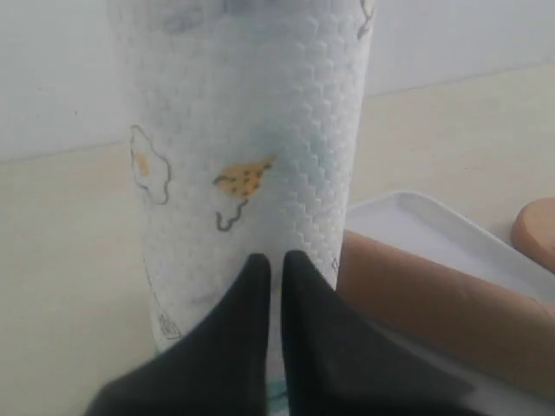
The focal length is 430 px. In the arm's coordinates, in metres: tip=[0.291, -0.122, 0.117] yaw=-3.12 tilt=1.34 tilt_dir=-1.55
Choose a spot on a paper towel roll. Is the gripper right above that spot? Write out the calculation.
Paper towel roll: pixel (251, 130)
Going straight down, the gripper lands: below the image
Gap right in the image ≈ -0.010 m
Gap up in the image ≈ 0.021 m
Image right, in the arm's axes = (cos(yaw), sin(yaw)) = (cos(-3.12), sin(-3.12)) = (-1.000, -0.022)
Image up, in the arm's axes = (-sin(yaw), cos(yaw)) = (0.022, -1.000)
Move = gap right × image right + gap up × image up = -0.010 × (-1.000, -0.022) + 0.021 × (0.022, -1.000) = (0.010, -0.021) m
New position = tip + move = (0.291, -0.122) + (0.010, -0.021) = (0.301, -0.143) m
Length of the move = √(0.010² + (-0.021)²) = 0.023 m
Lined up (within 0.02 m)? 0.023 ≥ 0.02, so no
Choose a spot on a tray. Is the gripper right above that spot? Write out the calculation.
Tray: pixel (417, 212)
Going straight down, the gripper lands: below the image
Gap right in the image ≈ 0.135 m
Gap up in the image ≈ 0.242 m
Image right, in the arm's axes = (cos(yaw), sin(yaw)) = (cos(-3.12), sin(-3.12)) = (-1.000, -0.022)
Image up, in the arm's axes = (-sin(yaw), cos(yaw)) = (0.022, -1.000)
Move = gap right × image right + gap up × image up = 0.135 × (-1.000, -0.022) + 0.242 × (0.022, -1.000) = (-0.130, -0.245) m
New position = tip + move = (0.291, -0.122) + (-0.130, -0.245) = (0.161, -0.367) m
Length of the move = √((-0.130)² + (-0.245)²) = 0.277 m
Lined up (within 0.02 m)? 0.277 ≥ 0.02, so no
